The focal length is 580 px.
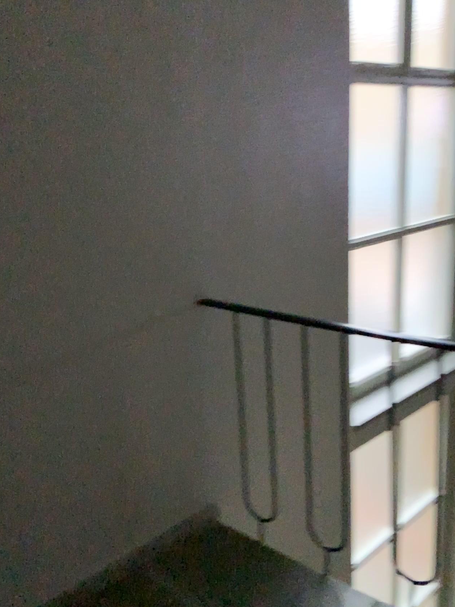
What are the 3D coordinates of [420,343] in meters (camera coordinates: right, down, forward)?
(0.82, 0.17, 2.43)

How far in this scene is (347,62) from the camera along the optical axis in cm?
246

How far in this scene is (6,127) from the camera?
1539mm

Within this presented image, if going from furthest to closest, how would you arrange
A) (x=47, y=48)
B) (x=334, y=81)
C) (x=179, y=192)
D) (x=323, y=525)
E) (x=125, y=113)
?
(x=334, y=81), (x=323, y=525), (x=179, y=192), (x=125, y=113), (x=47, y=48)

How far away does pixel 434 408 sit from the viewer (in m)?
4.25

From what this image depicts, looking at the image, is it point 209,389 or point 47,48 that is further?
point 209,389

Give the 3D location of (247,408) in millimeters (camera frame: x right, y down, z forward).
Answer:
(82, 431, 2350)

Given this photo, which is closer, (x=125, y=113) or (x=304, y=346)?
(x=125, y=113)

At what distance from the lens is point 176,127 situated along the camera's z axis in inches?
75.4

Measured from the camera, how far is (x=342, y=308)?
106 inches

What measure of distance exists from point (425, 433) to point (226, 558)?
2598 millimetres

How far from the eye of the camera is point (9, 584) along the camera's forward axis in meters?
1.74

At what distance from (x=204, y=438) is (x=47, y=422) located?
0.68 metres

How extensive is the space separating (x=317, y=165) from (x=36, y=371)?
1.43 m

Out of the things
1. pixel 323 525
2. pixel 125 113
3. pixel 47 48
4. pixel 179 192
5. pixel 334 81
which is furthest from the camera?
pixel 334 81

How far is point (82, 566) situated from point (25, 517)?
308 millimetres

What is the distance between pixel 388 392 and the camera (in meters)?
3.27

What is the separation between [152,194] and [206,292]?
0.42 m

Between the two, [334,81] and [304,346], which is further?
[334,81]

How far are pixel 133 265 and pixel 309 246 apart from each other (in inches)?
35.3

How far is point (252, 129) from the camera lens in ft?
7.05

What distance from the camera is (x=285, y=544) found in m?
2.46

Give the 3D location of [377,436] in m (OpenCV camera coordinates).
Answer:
(0.87, 0.77, 3.32)
